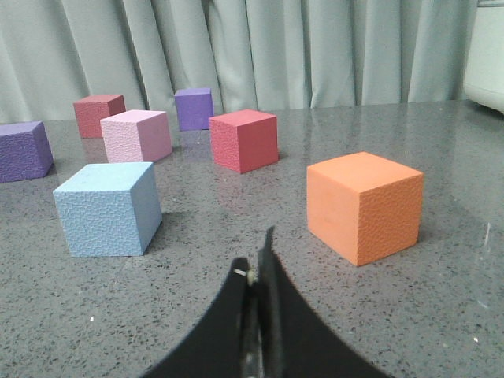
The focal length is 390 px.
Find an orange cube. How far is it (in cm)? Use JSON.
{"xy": [364, 205], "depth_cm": 26.1}
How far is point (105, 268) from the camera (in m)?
0.299
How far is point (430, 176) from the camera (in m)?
0.423
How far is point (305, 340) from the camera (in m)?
0.071
